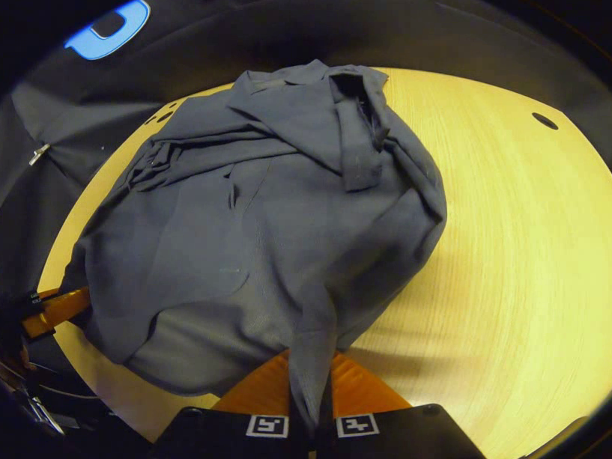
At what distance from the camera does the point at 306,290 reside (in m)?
0.153

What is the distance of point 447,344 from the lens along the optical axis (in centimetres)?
11.8

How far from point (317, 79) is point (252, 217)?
353 mm

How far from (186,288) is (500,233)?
26.3 centimetres

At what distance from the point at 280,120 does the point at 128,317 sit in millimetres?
290

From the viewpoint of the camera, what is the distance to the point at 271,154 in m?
0.245

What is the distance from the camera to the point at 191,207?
22.9 cm

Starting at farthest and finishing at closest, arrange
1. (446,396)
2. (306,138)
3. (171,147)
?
(171,147), (306,138), (446,396)

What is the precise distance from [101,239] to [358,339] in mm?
345

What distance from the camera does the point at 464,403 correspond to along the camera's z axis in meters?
0.088

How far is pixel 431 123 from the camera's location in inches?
9.60

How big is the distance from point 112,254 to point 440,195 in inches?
14.08

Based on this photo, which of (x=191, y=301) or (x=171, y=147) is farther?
(x=171, y=147)

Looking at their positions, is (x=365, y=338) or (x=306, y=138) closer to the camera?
(x=365, y=338)

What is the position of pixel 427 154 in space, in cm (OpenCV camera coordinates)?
(11.1, -8.1, 19.2)

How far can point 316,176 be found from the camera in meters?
0.216

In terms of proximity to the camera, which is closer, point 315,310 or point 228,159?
point 315,310

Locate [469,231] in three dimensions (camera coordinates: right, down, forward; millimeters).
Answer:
(128, -1, 158)

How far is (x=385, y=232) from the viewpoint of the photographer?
6.49 inches

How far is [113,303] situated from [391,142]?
342mm

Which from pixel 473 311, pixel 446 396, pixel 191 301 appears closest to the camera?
pixel 446 396

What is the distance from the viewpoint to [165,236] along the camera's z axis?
0.217 m

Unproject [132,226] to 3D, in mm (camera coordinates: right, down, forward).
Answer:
(-217, -10, 246)
